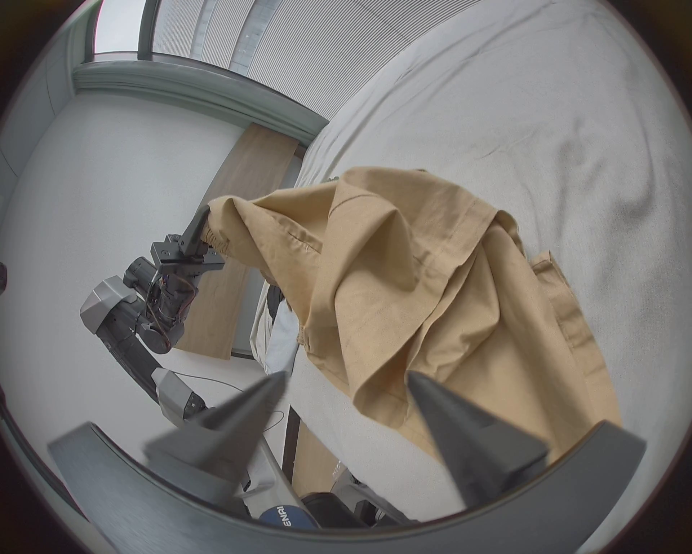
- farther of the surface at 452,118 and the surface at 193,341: The surface at 193,341.
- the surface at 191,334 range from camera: 0.74 m.
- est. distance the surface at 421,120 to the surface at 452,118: 0.08 m.
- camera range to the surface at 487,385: 0.12 m.
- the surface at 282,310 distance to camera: 0.54 m.
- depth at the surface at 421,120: 0.28 m.
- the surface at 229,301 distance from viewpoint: 0.86 m.
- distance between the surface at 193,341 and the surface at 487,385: 1.09 m.
